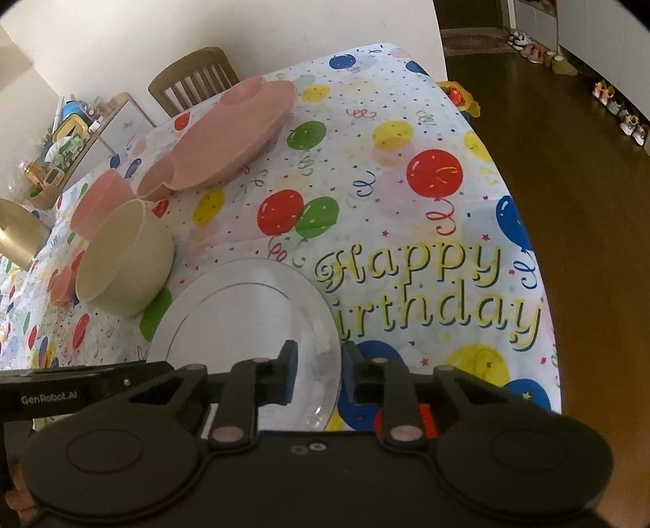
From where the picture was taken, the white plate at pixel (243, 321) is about 20.4 cm away.
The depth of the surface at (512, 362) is 13.4 cm.
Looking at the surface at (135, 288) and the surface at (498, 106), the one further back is the surface at (498, 106).
